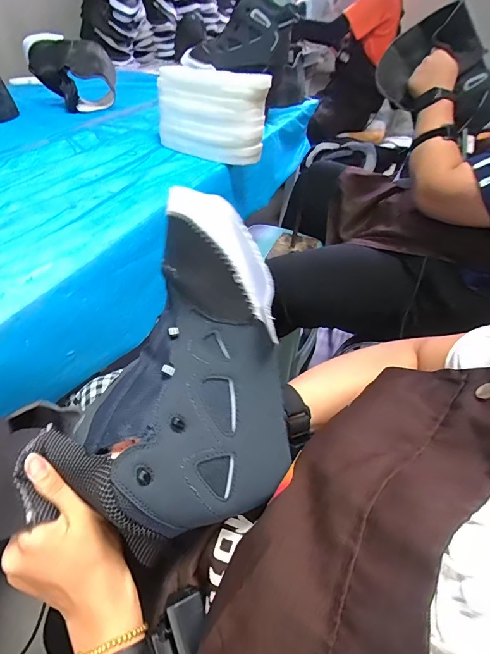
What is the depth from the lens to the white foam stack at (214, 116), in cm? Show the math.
Edge pixels: (159, 115), (264, 115)
Actual size parallel to the image plane ≈ 23.4 cm
Size in pixels = 264 − 159 = 105 px
Focal length ≈ 360 px
Distance from the camera = focal length × actual size / size in pixels = 360 × 23.4 / 105 = 80.2 cm
